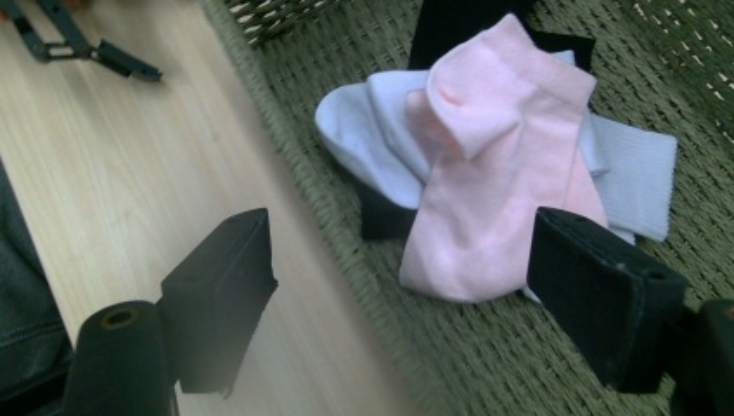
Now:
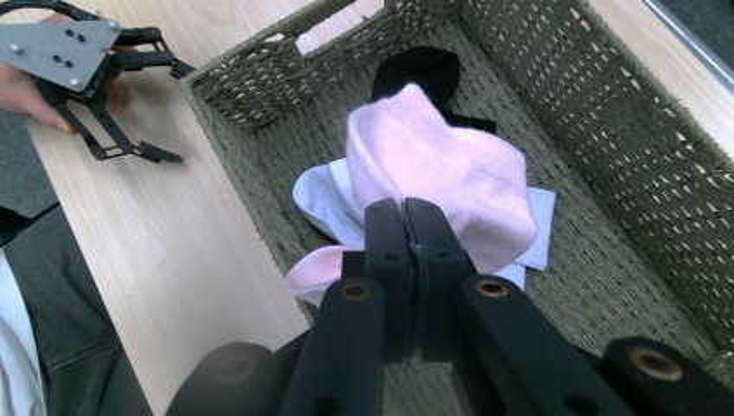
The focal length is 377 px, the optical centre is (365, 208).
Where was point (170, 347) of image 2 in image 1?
hidden
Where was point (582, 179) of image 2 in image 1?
[709, 123]
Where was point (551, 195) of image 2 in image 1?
[671, 141]
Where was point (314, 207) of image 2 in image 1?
[342, 140]
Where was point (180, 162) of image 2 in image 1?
[158, 81]
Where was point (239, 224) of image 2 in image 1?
[235, 166]
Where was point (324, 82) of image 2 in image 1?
out of view
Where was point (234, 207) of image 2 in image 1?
[229, 143]
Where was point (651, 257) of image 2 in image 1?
out of view
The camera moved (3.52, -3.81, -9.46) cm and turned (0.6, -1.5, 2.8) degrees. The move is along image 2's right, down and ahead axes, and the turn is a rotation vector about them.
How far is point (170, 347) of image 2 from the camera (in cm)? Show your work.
In image 1: hidden, so can't triangulate
Depth ~ 35.0 cm
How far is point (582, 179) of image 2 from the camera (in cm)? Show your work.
In image 1: (709, 123)
Lens distortion: small
Corrected for the turn = (709, 123) rotated by (-0.6, 1.5, -2.8) degrees = (722, 108)
Disparity in x = 722 - 582 = 140 px
Pixels from centre = 722 - 365 = 357 px
Depth = (focal length * move right - pixels from centre * move ahead) / disparity = (377 * 3.52 - 357 * (-9.46)) / 140 = (1327.04 - (-3377.22)) / 140 = 4704.26 / 140 = 33.6 cm
